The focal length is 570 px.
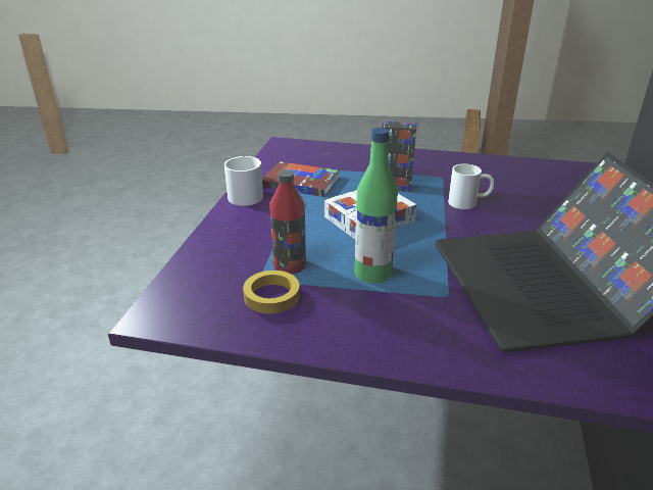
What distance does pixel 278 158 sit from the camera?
1.640m

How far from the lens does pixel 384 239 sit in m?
1.067

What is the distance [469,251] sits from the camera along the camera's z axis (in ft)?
3.912

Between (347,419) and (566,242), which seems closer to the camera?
(566,242)

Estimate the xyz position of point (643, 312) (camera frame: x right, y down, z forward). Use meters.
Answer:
(0.542, 0.116, 0.970)

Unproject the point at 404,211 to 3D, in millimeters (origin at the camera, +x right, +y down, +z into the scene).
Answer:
(177, -75, 1289)

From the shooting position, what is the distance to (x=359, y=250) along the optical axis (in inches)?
43.12

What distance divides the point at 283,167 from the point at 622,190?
0.822 m

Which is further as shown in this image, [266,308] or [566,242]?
[566,242]

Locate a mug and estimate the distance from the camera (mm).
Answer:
(467, 186), 1344 mm

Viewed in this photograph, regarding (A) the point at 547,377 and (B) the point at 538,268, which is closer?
(A) the point at 547,377

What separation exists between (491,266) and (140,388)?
4.159 ft

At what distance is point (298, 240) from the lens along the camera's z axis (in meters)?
1.110

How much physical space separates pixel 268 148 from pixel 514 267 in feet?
2.819

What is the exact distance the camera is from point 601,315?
101.0 cm

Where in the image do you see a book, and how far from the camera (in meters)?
(304, 178), 1.478 meters

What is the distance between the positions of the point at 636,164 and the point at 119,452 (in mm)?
1652

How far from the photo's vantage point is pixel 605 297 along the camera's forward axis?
1045 millimetres

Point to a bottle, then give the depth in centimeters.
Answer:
[375, 214], 103.6 centimeters

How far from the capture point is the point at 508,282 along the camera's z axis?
1099 mm
